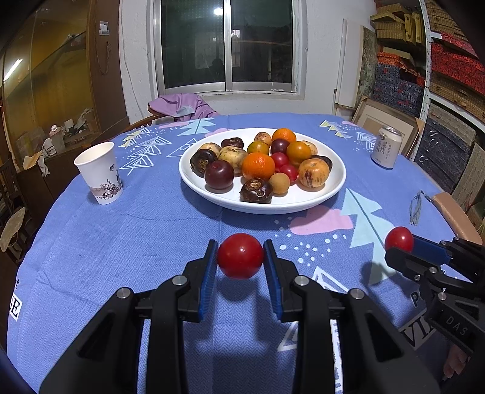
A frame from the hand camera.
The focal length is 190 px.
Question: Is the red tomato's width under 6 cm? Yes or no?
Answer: yes

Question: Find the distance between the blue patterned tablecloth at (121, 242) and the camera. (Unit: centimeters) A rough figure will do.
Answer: 19 cm

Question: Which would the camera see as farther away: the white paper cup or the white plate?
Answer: the white paper cup

